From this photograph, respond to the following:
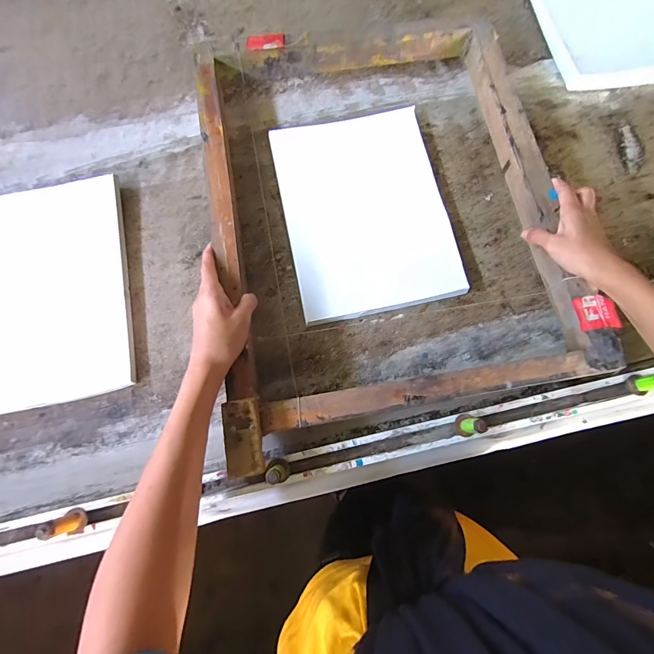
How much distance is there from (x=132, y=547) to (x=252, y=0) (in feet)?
2.388

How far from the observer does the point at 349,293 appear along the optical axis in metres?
0.442

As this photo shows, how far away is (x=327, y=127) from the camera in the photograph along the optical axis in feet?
1.691

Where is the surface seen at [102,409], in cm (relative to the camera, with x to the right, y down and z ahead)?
(-24.4, 8.9, 40.8)

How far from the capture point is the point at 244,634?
1.040 metres

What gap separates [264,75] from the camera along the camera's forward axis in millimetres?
517

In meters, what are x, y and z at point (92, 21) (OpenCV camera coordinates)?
(-0.350, -0.458, 0.567)

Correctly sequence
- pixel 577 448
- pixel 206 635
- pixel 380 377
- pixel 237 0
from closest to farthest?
pixel 380 377, pixel 237 0, pixel 206 635, pixel 577 448

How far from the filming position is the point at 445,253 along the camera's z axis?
44.5 cm

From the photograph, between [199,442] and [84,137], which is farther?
[84,137]

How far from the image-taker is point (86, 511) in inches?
13.74

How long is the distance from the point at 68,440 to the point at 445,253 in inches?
18.46

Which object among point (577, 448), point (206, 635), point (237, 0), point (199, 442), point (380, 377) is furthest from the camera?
point (577, 448)

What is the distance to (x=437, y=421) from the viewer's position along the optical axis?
0.370m

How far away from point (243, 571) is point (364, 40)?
130.2 centimetres

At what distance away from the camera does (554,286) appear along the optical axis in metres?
0.415

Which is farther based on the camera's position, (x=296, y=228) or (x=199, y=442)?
(x=296, y=228)

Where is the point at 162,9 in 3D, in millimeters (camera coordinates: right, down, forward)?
(-249, -482, 572)

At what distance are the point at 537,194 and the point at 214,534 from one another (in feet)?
3.876

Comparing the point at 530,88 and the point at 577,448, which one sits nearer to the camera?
the point at 530,88

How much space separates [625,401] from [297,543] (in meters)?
1.056

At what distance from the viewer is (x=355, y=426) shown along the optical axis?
0.403 m

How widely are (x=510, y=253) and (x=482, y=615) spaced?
14.95 inches
